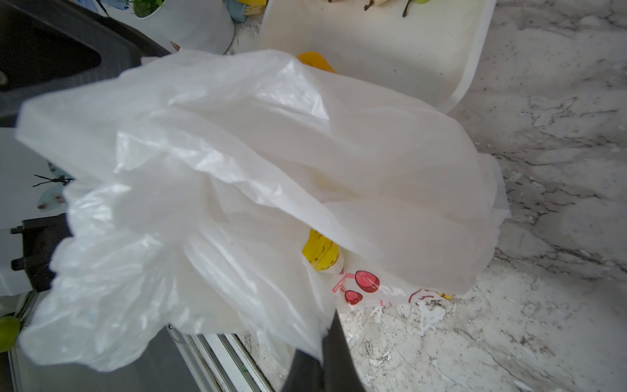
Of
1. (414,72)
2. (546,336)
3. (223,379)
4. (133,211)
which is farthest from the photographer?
(223,379)

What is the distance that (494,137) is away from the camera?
222 mm

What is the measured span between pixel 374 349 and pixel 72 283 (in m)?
0.25

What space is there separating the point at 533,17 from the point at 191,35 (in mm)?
460

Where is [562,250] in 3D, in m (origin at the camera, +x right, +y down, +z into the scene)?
(0.213, 0.045, 0.188)

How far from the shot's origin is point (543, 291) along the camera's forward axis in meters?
0.19

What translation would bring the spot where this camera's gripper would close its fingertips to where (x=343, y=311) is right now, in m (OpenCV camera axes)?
(0.032, 0.074, 0.156)

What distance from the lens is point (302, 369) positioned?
61mm

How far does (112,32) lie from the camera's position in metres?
0.07

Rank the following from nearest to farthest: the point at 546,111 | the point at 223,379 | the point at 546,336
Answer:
1. the point at 546,336
2. the point at 546,111
3. the point at 223,379

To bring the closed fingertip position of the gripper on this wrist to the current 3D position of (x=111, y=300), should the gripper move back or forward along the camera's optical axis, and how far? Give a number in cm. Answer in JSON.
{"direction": "back", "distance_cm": 2.7}

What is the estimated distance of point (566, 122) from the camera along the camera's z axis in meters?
0.20

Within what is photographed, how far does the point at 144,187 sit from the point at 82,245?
0.92 inches

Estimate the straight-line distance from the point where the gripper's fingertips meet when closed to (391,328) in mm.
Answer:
176

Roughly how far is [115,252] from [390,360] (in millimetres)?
256

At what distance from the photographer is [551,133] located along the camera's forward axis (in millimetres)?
205

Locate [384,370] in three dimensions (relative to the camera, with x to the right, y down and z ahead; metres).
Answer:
(0.072, 0.170, 0.227)

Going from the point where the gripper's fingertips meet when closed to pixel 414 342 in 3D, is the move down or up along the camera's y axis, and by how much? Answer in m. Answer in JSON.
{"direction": "down", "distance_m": 0.088}

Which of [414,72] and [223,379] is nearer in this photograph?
[414,72]

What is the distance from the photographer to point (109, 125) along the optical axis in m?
0.07

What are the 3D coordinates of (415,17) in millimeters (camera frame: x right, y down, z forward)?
(125, -205, 272)

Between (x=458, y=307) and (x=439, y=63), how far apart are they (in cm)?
24.7

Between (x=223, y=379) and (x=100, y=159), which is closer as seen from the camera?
(x=100, y=159)

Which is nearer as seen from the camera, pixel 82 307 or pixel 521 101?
pixel 82 307

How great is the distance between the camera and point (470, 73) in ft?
0.58

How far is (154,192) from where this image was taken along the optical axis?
6.2 centimetres

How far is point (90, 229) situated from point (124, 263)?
0.040 feet
